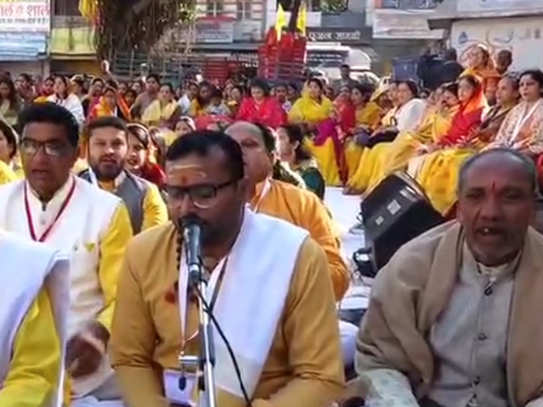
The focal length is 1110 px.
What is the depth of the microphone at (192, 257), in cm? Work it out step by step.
Edge pixels: (189, 218), (193, 288)
Real span across the line of sight ≈ 16.1 cm
Apparent span = √((193 - 189)² + (288 - 218)²) = 70 px
Depth = focal length · real span / apparent span = 1110 · 16.1 / 70 = 255.3 cm
